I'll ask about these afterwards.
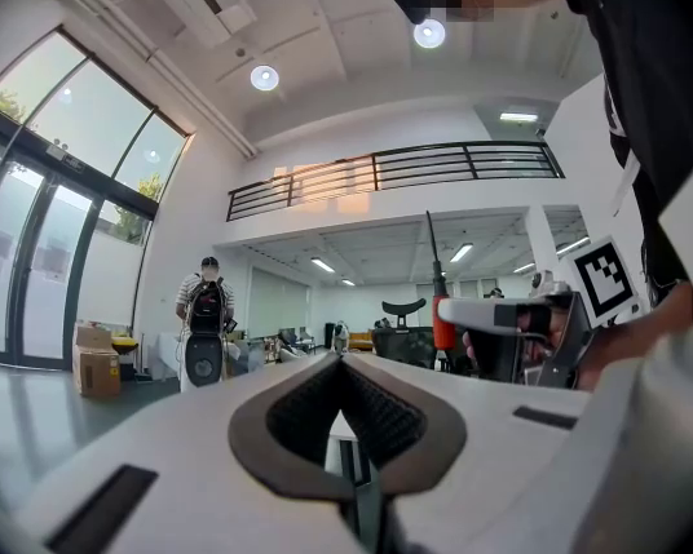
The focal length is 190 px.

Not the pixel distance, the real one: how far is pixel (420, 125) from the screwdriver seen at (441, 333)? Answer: The distance of pixel (420, 125) from the screwdriver seen at (441, 333) is about 4.32 m.
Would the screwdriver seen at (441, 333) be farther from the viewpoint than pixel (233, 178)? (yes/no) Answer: No.
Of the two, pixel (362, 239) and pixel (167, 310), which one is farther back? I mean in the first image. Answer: As for pixel (362, 239) and pixel (167, 310), the farther away is pixel (362, 239).
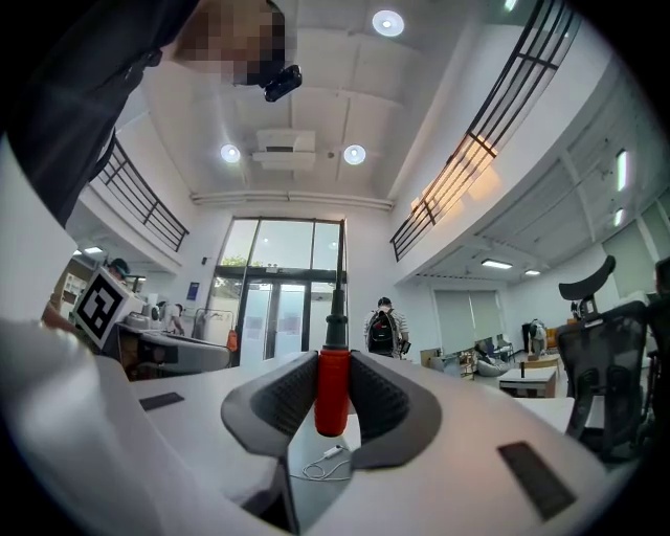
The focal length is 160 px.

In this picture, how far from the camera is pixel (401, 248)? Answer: Along the camera's viewing axis, pixel (401, 248) is 4.00 m out.
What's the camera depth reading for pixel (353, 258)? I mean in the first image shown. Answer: The distance from the camera to pixel (353, 258) comes out to 5.10 m.
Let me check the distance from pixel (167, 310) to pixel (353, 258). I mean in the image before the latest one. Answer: From pixel (167, 310) to pixel (353, 258) it is 4.21 m.
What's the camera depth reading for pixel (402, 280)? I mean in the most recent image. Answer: The range from the camera to pixel (402, 280) is 3.69 m.
